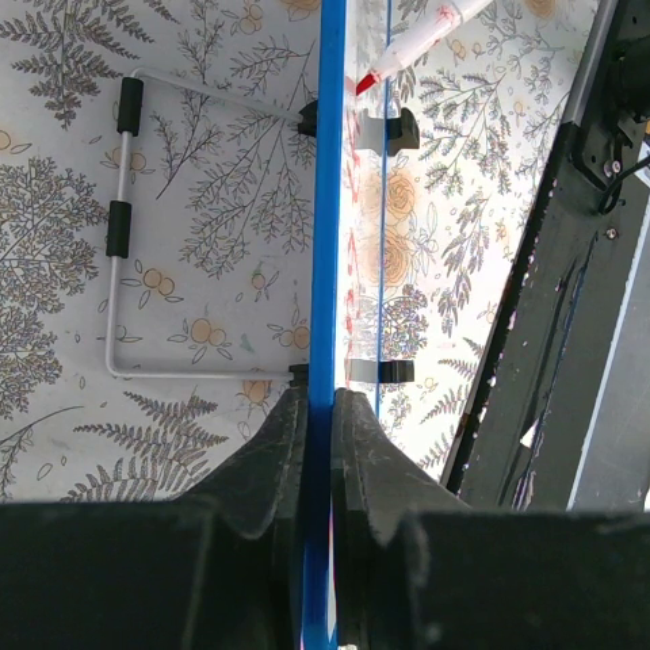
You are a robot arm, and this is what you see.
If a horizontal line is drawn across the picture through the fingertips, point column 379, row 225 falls above it.
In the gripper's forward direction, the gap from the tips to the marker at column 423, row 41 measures 8.9 centimeters.
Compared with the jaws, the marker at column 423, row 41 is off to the right.
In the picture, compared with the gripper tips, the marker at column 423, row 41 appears higher.
